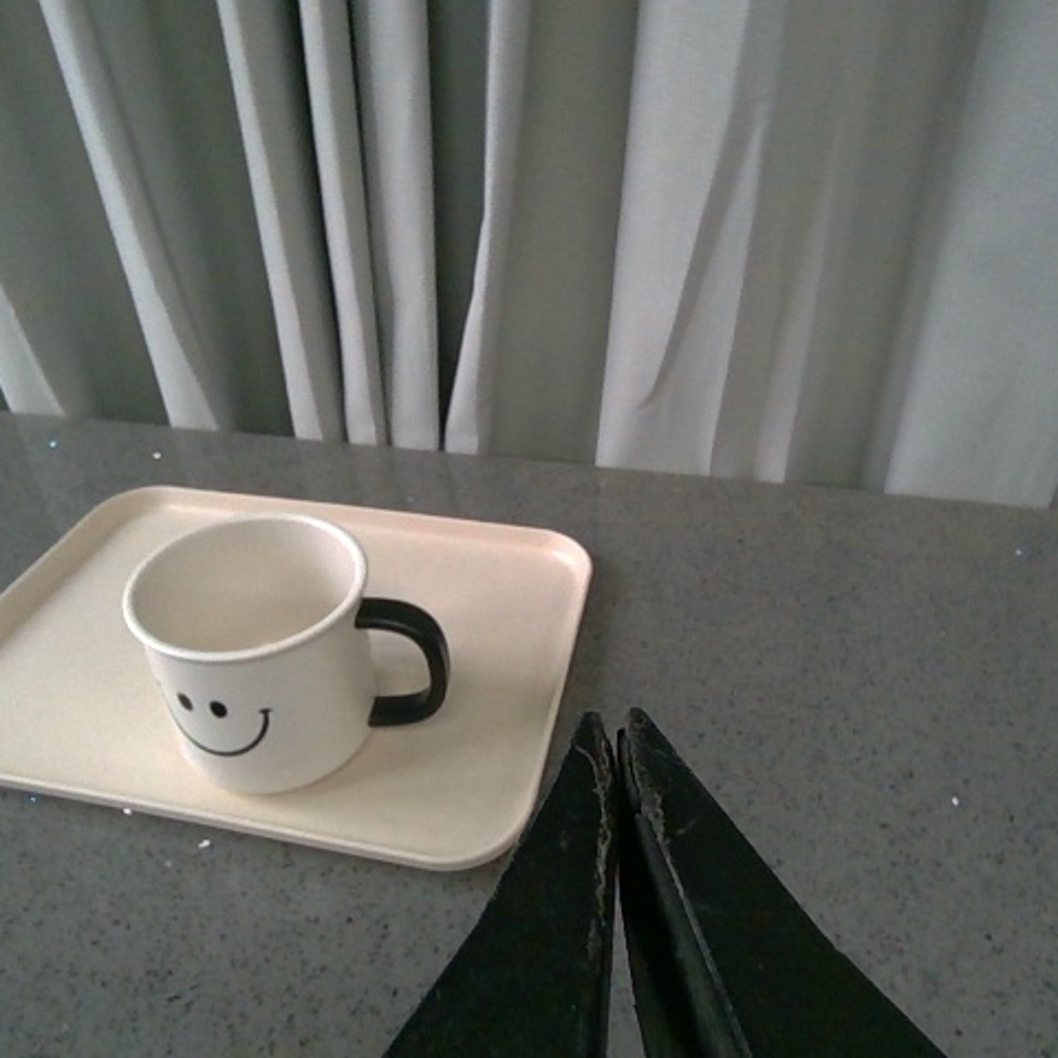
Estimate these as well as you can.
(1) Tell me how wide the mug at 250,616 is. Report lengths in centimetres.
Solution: 8.7 cm
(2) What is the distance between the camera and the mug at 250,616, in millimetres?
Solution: 382 mm
